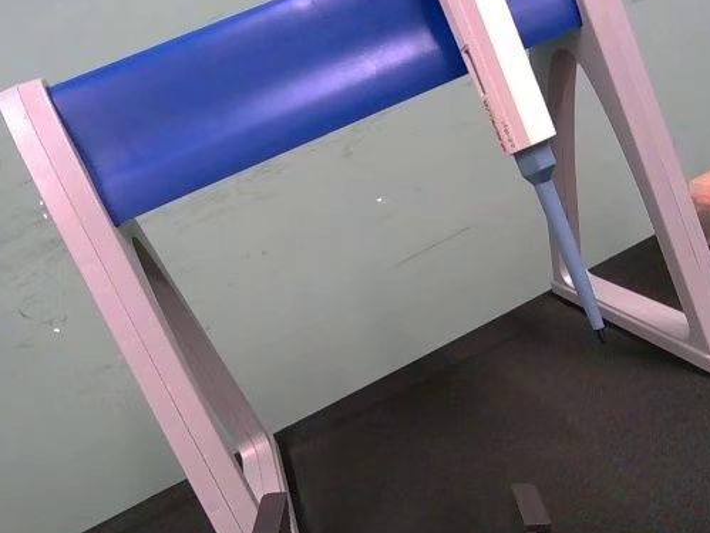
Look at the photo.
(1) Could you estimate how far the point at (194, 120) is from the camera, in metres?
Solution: 0.266 metres
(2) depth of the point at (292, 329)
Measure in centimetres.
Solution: 68.6 centimetres
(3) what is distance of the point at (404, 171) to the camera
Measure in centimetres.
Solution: 65.6 centimetres
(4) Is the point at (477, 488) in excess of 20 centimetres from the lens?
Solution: Yes
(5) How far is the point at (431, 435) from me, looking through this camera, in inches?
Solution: 13.7 inches
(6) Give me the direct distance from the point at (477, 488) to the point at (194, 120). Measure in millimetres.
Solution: 235 millimetres
